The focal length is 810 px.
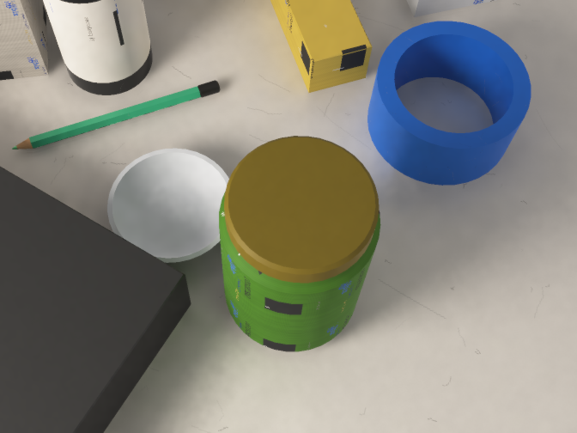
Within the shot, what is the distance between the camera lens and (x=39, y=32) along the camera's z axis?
555 mm

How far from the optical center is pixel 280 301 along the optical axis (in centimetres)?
40.6

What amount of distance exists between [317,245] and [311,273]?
1.4cm

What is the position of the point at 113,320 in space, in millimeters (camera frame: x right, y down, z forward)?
(-95, 57, 440)

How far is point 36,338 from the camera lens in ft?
1.424

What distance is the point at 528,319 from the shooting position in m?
0.505

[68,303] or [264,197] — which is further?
[68,303]

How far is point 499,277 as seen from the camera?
0.516m

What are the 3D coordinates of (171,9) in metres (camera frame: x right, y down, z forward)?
(-0.087, -0.153, 0.598)

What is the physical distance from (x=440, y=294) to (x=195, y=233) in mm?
159

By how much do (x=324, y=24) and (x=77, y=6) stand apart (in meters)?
0.166

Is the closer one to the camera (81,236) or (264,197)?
(264,197)

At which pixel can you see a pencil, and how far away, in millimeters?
(119, 115), 547 millimeters

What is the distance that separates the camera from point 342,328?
19.12 inches

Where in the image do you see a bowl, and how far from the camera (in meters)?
(168, 204), 0.525 meters

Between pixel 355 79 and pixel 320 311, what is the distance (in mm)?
213

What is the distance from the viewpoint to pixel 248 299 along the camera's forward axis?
1.401ft

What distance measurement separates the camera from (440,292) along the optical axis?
510mm

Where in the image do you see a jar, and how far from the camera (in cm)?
[297, 240], 38.5 cm

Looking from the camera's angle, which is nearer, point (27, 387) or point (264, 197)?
point (264, 197)
